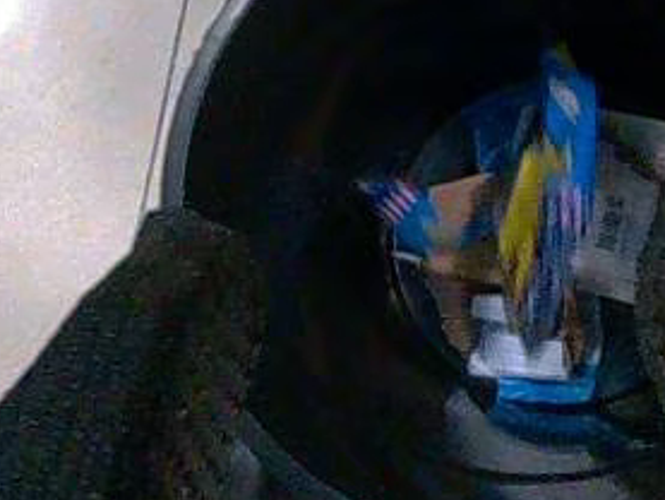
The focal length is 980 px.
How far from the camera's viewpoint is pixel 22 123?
701 mm

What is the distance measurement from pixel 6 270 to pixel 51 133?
102mm

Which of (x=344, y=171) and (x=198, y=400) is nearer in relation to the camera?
(x=198, y=400)

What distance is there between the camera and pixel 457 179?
1.872 ft

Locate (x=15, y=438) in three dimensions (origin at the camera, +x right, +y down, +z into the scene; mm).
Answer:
(-22, 13, 69)

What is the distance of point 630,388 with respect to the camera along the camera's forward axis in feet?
1.771

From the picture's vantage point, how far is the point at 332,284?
503 millimetres

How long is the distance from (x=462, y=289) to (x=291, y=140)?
0.526 feet

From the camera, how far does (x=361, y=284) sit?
53.1 cm

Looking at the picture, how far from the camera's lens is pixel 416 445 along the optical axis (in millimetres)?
462

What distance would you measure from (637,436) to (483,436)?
0.255ft

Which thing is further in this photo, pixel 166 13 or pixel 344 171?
pixel 166 13

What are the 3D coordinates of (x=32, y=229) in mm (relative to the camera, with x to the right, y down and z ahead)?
(-210, -16, 694)

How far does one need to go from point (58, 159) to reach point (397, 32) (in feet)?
1.071

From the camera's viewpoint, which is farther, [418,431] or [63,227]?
[63,227]

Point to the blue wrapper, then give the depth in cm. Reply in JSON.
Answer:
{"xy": [541, 236], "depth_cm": 44.9}

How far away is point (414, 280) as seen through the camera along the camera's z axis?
0.580 m

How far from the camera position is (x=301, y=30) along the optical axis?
0.407m
